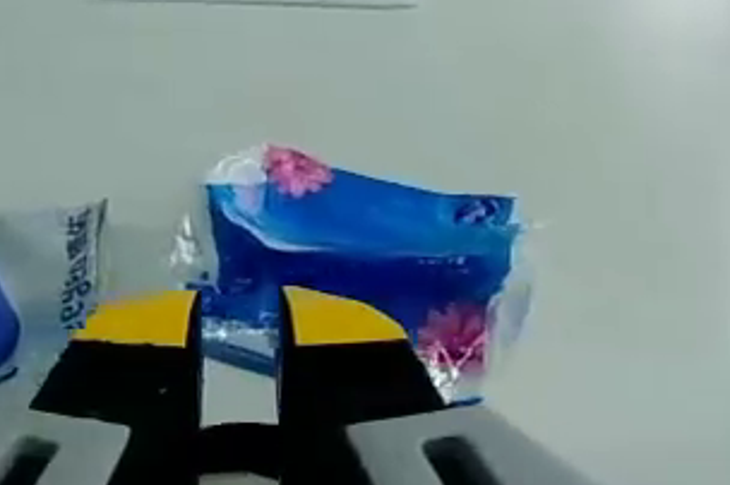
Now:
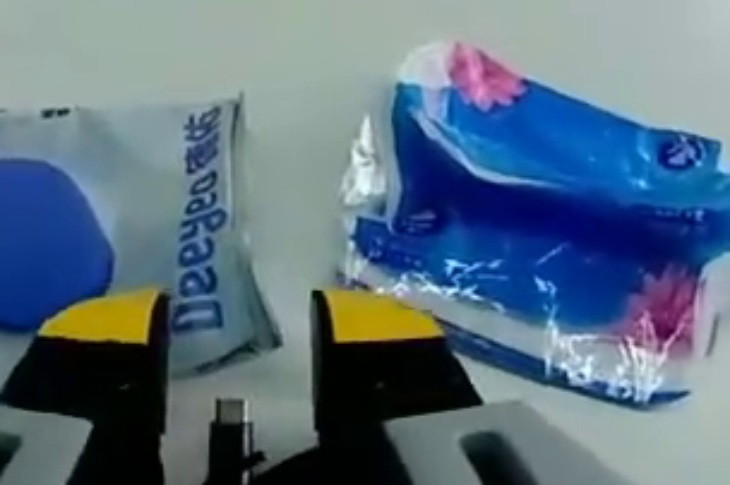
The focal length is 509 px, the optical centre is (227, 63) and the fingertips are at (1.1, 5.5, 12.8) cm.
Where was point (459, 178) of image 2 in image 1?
[262, 250]
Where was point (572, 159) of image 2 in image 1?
[368, 227]
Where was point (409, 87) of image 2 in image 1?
[220, 187]
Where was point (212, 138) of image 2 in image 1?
[85, 232]
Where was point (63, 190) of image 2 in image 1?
out of view
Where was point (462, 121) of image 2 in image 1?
[275, 207]
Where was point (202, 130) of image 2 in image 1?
[78, 227]
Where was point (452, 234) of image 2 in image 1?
[265, 291]
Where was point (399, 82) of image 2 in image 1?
[209, 184]
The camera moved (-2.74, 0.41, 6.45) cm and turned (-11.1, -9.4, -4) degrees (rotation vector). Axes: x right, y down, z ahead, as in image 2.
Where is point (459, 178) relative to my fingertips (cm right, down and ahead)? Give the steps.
In image 1: (262, 250)
Lens distortion: too large to triangulate
Depth ≈ 13.8 cm
Right of the camera ≈ 6.9 cm
Down from the camera ≈ 3.5 cm
From the fingertips = (right, down, depth) - fingertips = (6.9, 3.5, 13.8) - (1.1, 5.5, 12.8) = (5.8, -2.0, 1.0) cm
If I closed now, would that point be between the fingertips? no
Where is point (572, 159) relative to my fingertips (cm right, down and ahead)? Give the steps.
In image 1: (368, 227)
Lens distortion: too large to triangulate
Depth ≈ 14.7 cm
Right of the camera ≈ 12.1 cm
Down from the camera ≈ 3.4 cm
From the fingertips = (right, down, depth) - fingertips = (12.1, 3.4, 14.7) - (1.1, 5.5, 12.8) = (11.0, -2.1, 1.9) cm
If I closed now, would that point be between the fingertips? no
